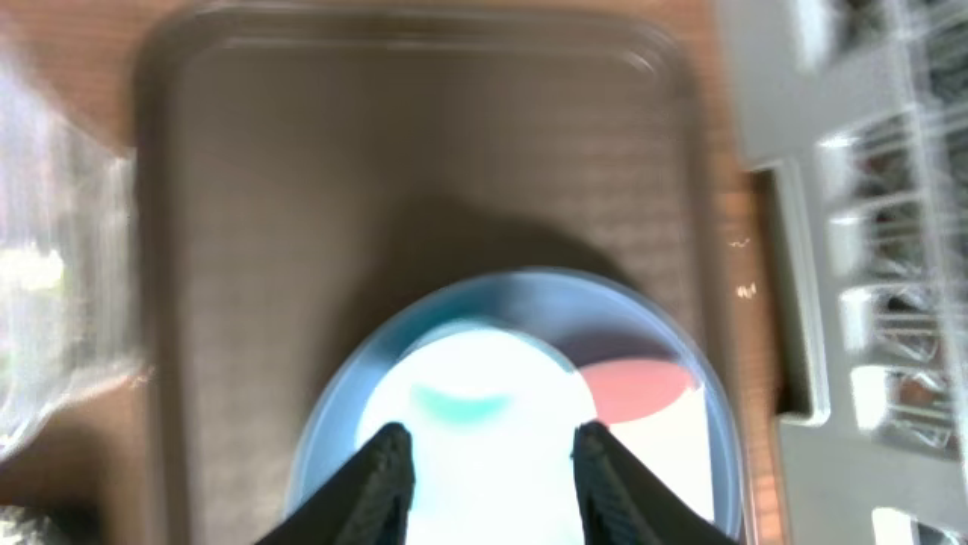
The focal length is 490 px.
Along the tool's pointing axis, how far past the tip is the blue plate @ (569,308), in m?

~0.138 m

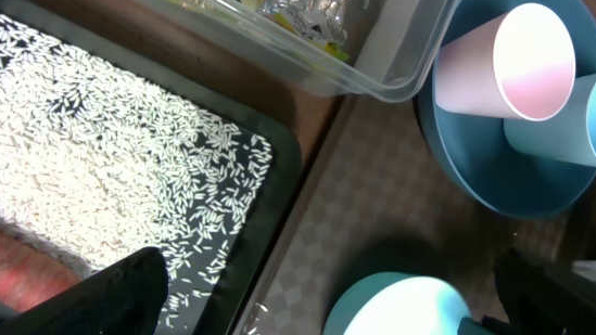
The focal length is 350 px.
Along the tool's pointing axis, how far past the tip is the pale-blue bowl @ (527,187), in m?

~0.193 m

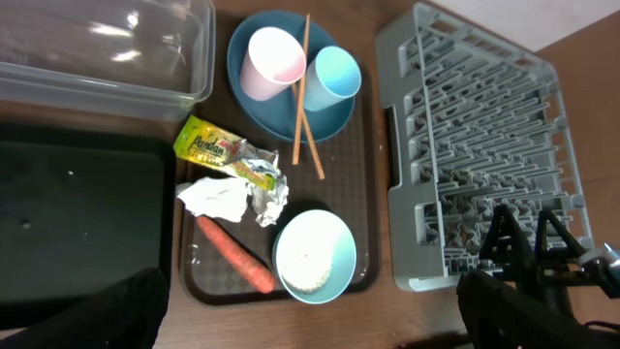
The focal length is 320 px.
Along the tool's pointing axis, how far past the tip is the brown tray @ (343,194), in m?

~0.370 m

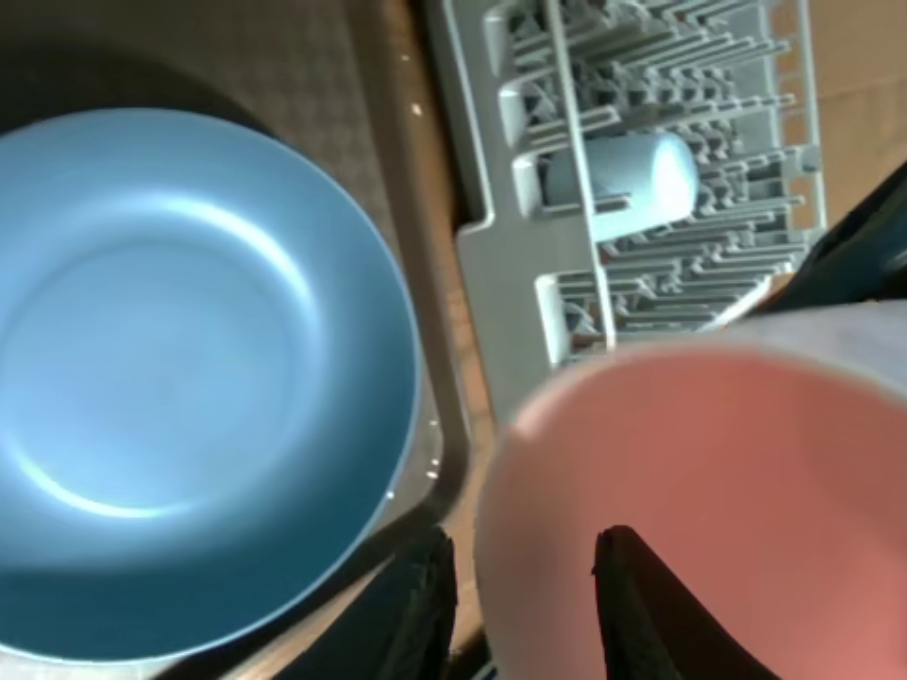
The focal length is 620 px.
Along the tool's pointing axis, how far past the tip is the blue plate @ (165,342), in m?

~0.164 m

